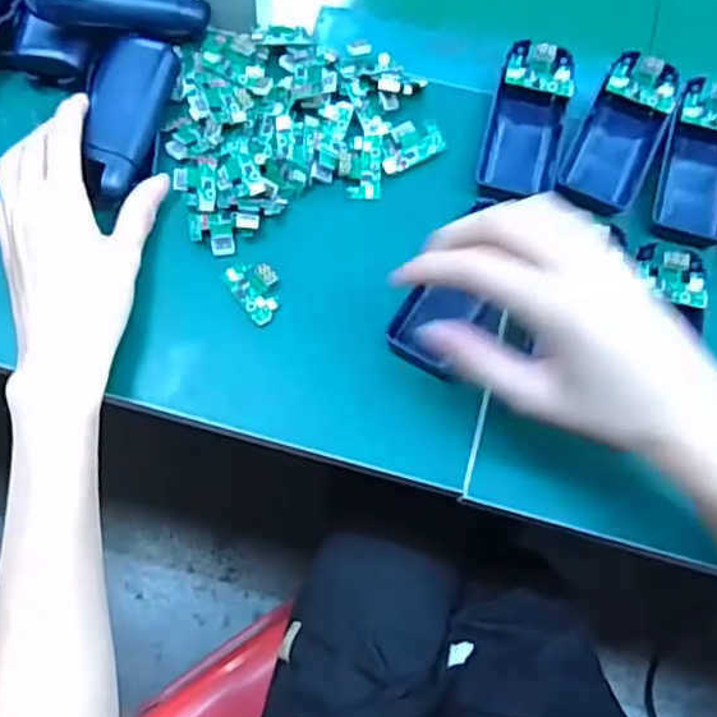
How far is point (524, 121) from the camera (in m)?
0.425
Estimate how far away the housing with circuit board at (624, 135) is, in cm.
43.5
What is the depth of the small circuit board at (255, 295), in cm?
42.2
